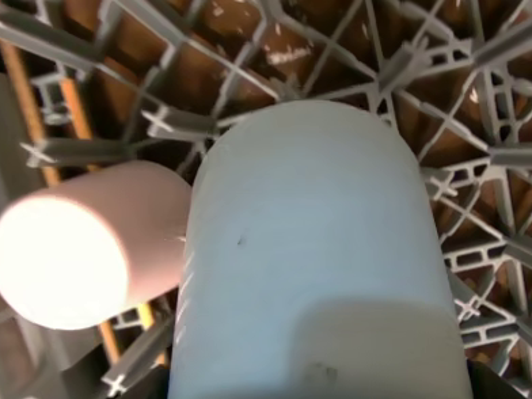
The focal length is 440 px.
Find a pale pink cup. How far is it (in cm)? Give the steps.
Position in the image: (86, 242)
Edge pixels: (72, 180), (120, 312)
Apparent size = √((120 − 72)² + (312 − 180)²) = 140 px
Real size ≈ 5.8 cm
Distance from the camera = focal length × real size / apparent size = 440 × 5.8 / 140 = 18.2 cm
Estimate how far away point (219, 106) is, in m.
0.249
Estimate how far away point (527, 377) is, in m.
0.282
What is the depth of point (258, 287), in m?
0.076
